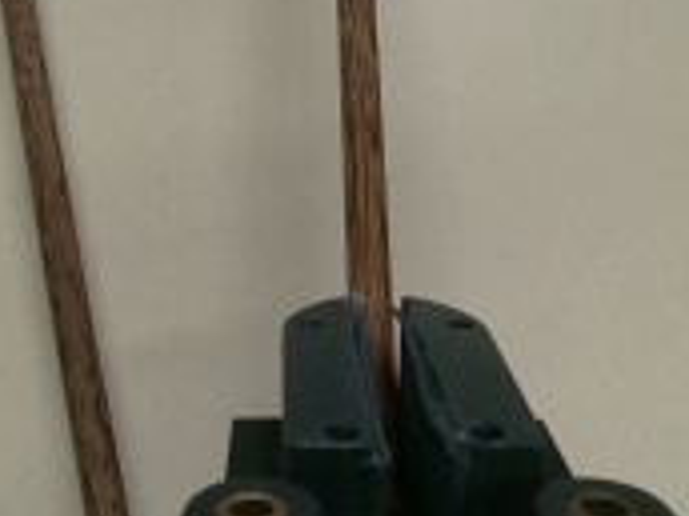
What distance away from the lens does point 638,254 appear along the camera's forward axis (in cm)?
16.3

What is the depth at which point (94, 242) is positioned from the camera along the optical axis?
0.148 meters

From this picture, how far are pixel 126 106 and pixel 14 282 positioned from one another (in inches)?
1.73

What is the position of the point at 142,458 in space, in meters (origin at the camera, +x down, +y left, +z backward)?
(0.030, 0.030, -0.126)

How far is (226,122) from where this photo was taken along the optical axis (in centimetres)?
16.8

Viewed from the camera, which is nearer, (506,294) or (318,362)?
(318,362)

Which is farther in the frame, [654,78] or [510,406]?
[654,78]

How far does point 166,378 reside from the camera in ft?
0.441

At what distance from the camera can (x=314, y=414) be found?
8.1cm

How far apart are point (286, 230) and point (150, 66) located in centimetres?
4.8

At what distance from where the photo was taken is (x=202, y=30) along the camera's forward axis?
183 mm

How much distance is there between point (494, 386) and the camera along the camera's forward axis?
86 millimetres

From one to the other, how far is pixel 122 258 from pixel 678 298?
0.098 metres

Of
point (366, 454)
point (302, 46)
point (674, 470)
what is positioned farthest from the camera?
point (302, 46)

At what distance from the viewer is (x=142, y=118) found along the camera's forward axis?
166 millimetres

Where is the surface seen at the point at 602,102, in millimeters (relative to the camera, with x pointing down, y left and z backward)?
(-32, -53, -187)
